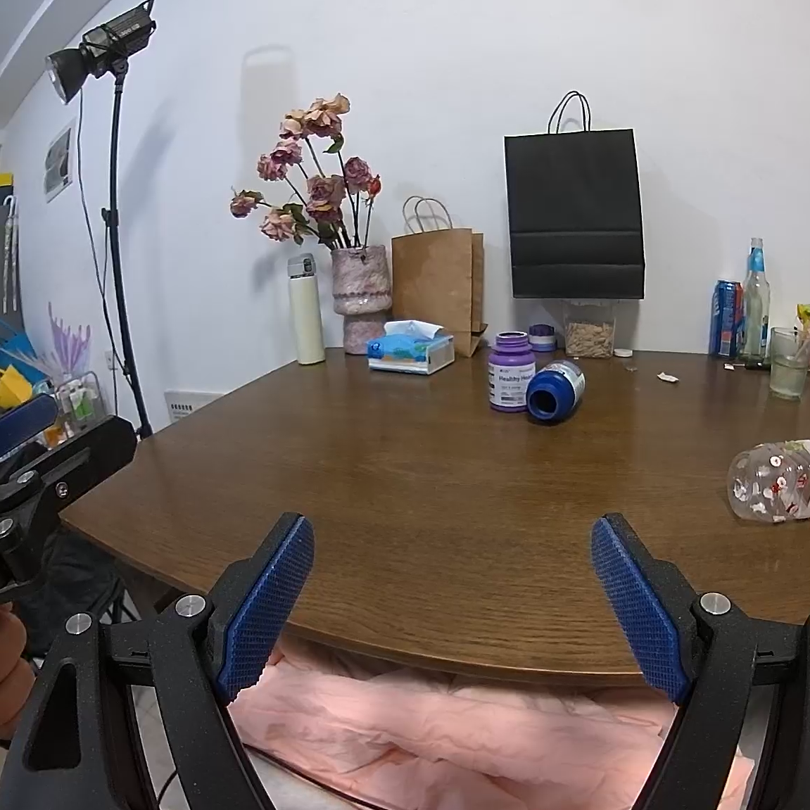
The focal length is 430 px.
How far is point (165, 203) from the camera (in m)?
1.07
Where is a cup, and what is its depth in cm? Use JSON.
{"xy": [789, 361], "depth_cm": 53.5}
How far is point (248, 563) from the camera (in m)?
0.09
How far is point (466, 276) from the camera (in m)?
0.84
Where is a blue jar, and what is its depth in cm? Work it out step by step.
Position in the image: (555, 393)
Edge pixels: (537, 372), (574, 410)
Size in the image = √((574 − 537)² + (410 − 372)²) = 53 px
Actual size ≈ 6.5 cm
Distance = focal length × actual size / size in the image = 430 × 6.5 / 53 = 52.7 cm
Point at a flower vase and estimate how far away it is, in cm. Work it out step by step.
Position in the image: (363, 290)
Edge pixels: (358, 248), (366, 349)
Size in the image = √((366 − 358)² + (349 − 248)²) = 101 px
Actual size ≈ 22.1 cm
Distance = focal length × actual size / size in the image = 430 × 22.1 / 101 = 94.1 cm
